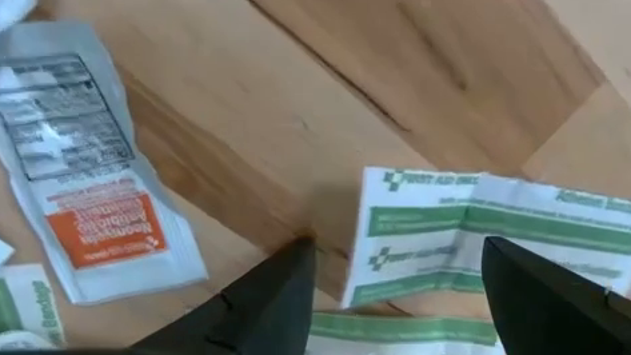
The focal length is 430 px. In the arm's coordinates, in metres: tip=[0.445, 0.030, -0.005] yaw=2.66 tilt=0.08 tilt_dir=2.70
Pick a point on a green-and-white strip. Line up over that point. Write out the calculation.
Green-and-white strip: at (543, 227)
Going straight down, the gripper lands at: (401, 247)
Error right in the image ≈ 0.039 m
Error up in the image ≈ 0.002 m
Image right, in the arm's axes = (cos(yaw), sin(yaw)) = (cos(2.66), sin(2.66)) = (-0.886, 0.463)
Image up, in the arm's axes = (-sin(yaw), cos(yaw)) = (-0.463, -0.886)
Move = error right × image right + error up × image up = 0.039 × (-0.886, 0.463) + 0.002 × (-0.463, -0.886) = (-0.035, 0.016) m
Goal = tip + move = (0.445, 0.030) + (-0.035, 0.016) = (0.410, 0.046) m
Length of the move = √((-0.035)² + 0.016²) = 0.038 m
Already lined up (within 0.02 m)? 0.038 ≥ 0.02, so no
